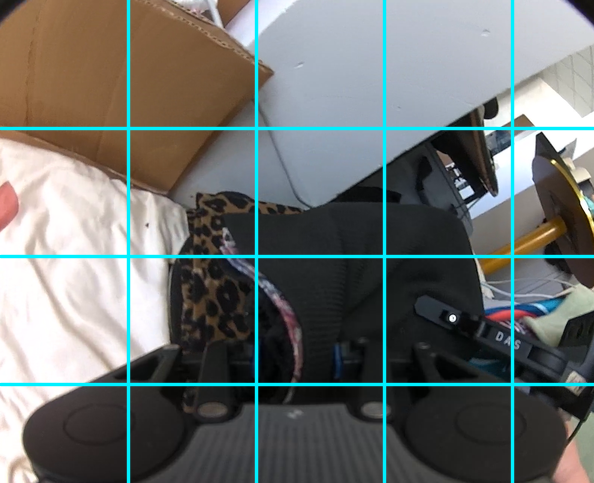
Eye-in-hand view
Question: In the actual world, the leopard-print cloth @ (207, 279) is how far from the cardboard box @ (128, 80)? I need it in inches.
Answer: 7.4 inches

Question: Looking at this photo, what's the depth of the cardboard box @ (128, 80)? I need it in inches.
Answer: 7.1 inches

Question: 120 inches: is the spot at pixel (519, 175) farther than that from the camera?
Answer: No

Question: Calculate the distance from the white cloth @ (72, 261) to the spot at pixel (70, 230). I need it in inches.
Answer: 1.2 inches

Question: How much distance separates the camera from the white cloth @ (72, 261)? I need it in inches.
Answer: 7.5 inches

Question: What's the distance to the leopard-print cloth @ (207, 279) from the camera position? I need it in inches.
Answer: 8.4 inches

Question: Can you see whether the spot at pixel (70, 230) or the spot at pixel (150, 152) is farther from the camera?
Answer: The spot at pixel (150, 152)

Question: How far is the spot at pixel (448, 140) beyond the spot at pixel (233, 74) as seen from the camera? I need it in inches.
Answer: 16.7 inches

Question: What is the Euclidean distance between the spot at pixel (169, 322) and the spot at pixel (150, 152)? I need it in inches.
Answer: 6.9 inches

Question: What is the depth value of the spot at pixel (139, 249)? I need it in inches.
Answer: 9.7 inches

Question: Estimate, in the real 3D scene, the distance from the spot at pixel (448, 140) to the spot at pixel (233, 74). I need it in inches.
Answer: 24.6 inches

